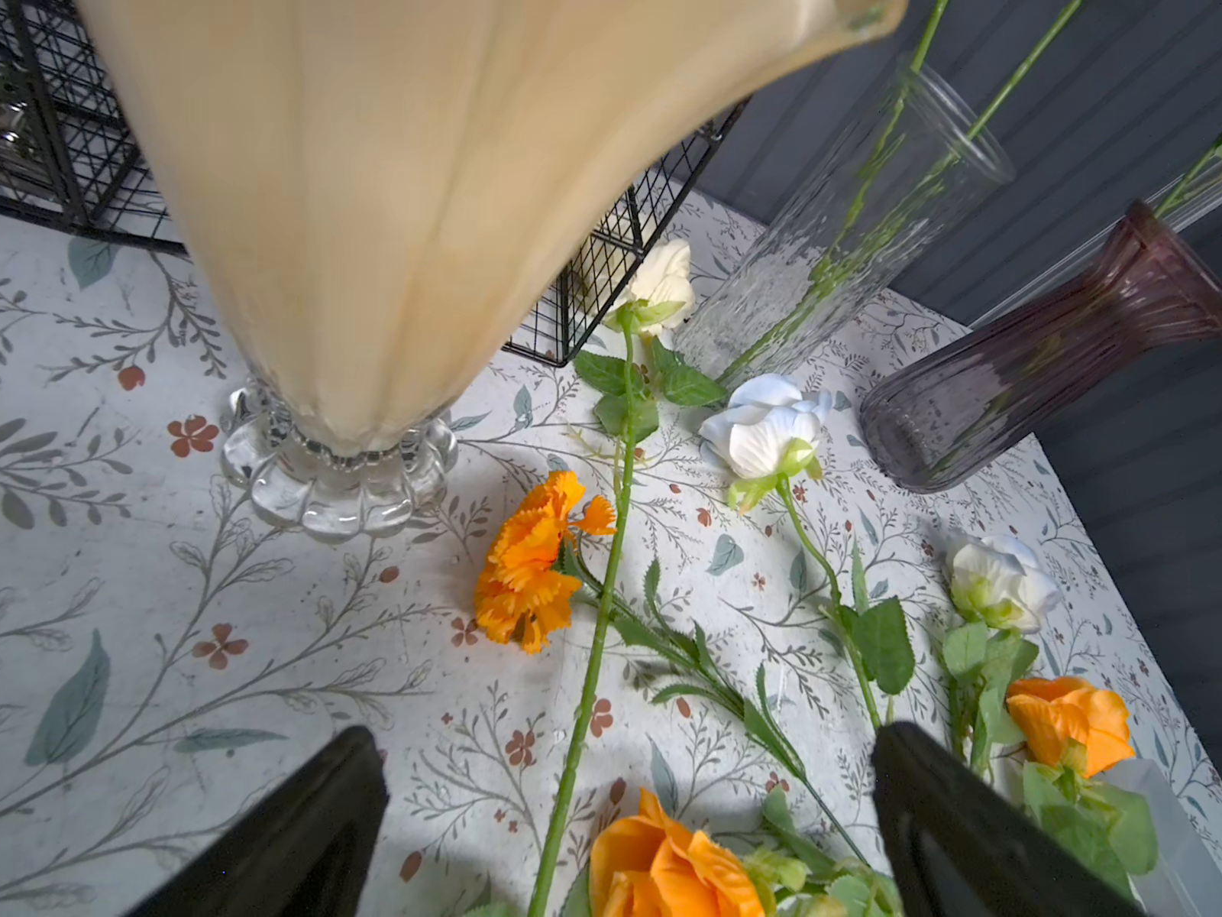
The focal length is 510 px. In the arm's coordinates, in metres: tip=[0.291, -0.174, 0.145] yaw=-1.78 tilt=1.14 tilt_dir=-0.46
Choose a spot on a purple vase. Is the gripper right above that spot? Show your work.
Purple vase: at (962, 403)
Where the gripper would land: (456, 796)
Gap right in the image ≈ 0.323 m
Gap up in the image ≈ 0.246 m
Image right, in the arm's axes = (cos(yaw), sin(yaw)) = (cos(-1.78), sin(-1.78)) = (-0.208, -0.978)
Image up, in the arm's axes = (-sin(yaw), cos(yaw)) = (0.978, -0.208)
Move = gap right × image right + gap up × image up = 0.323 × (-0.208, -0.978) + 0.246 × (0.978, -0.208) = (0.173, -0.367) m
Target = tip + move = (0.291, -0.174) + (0.173, -0.367) = (0.464, -0.541) m
Length of the move = √(0.173² + (-0.367)²) = 0.406 m
Lined up (within 0.02 m)? 0.406 ≥ 0.02, so no
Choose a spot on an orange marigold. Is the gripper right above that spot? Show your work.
Orange marigold: at (525, 594)
Where the gripper would land: (456, 796)
Gap right in the image ≈ 0.007 m
Gap up in the image ≈ 0.063 m
Image right, in the arm's axes = (cos(yaw), sin(yaw)) = (cos(-1.78), sin(-1.78)) = (-0.208, -0.978)
Image up, in the arm's axes = (-sin(yaw), cos(yaw)) = (0.978, -0.208)
Move = gap right × image right + gap up × image up = 0.007 × (-0.208, -0.978) + 0.063 × (0.978, -0.208) = (0.060, -0.020) m
Target = tip + move = (0.291, -0.174) + (0.060, -0.020) = (0.351, -0.194) m
Length of the move = √(0.060² + (-0.020)²) = 0.063 m
Lined up (within 0.02 m)? 0.063 ≥ 0.02, so no
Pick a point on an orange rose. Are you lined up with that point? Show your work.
Orange rose: at (657, 870)
Where the gripper would land: (456, 796)
Gap right in the image ≈ 0.062 m
Gap up in the image ≈ -0.021 m
Image right, in the arm's axes = (cos(yaw), sin(yaw)) = (cos(-1.78), sin(-1.78)) = (-0.208, -0.978)
Image up, in the arm's axes = (-sin(yaw), cos(yaw)) = (0.978, -0.208)
Move = gap right × image right + gap up × image up = 0.062 × (-0.208, -0.978) + (-0.021) × (0.978, -0.208) = (-0.033, -0.056) m
Target = tip + move = (0.291, -0.174) + (-0.033, -0.056) = (0.258, -0.230) m
Length of the move = √((-0.033)² + (-0.056)²) = 0.065 m
Lined up (within 0.02 m)? 0.065 ≥ 0.02, so no
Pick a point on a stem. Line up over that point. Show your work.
Stem: at (616, 549)
Where the gripper would land: (456, 796)
Gap right in the image ≈ 0.054 m
Gap up in the image ≈ 0.096 m
Image right, in the arm's axes = (cos(yaw), sin(yaw)) = (cos(-1.78), sin(-1.78)) = (-0.208, -0.978)
Image up, in the arm's axes = (-sin(yaw), cos(yaw)) = (0.978, -0.208)
Move = gap right × image right + gap up × image up = 0.054 × (-0.208, -0.978) + 0.096 × (0.978, -0.208) = (0.083, -0.073) m
Target = tip + move = (0.291, -0.174) + (0.083, -0.073) = (0.374, -0.247) m
Length of the move = √(0.083² + (-0.073)²) = 0.111 m
Lined up to begin with (within 0.02 m)? 0.111 ≥ 0.02, so no
